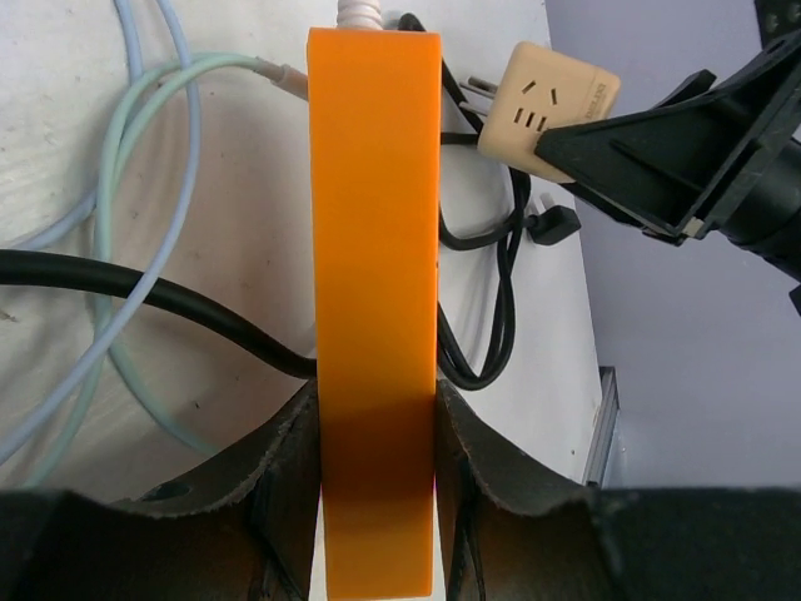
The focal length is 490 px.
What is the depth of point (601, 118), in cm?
24.1
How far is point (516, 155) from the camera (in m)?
0.251
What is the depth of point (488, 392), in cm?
33.4
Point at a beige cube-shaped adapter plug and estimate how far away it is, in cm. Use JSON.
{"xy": [548, 90], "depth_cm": 23.9}
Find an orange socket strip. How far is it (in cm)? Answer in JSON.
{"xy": [373, 80], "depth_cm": 10.8}
